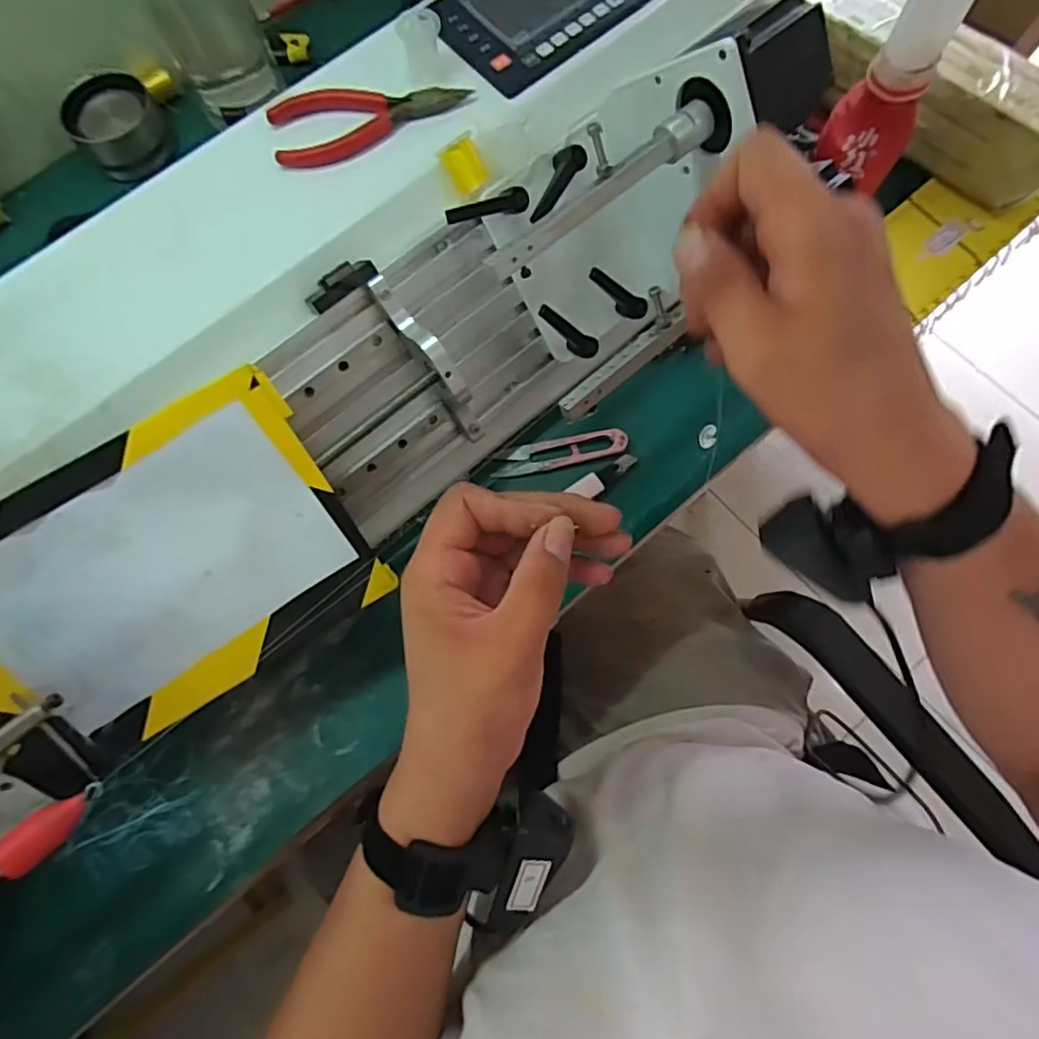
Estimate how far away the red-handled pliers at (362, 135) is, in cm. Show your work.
Edge pixels: (278, 126), (464, 88)
True size parallel to the image plane ≈ 11.6 cm
Apparent size = √((464 - 278)² + (126 - 88)²) = 190 px
Focal length ≈ 620 px
Distance from the camera = focal length × true size / apparent size = 620 × 11.6 / 190 = 37.9 cm
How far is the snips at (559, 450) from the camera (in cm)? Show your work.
Edge pixels: (492, 471), (628, 445)
True size parallel to the image plane ≈ 10.3 cm
Apparent size = √((628 - 492)² + (471 - 445)²) = 138 px
Distance from the camera = focal length × true size / apparent size = 620 × 10.3 / 138 = 46.3 cm
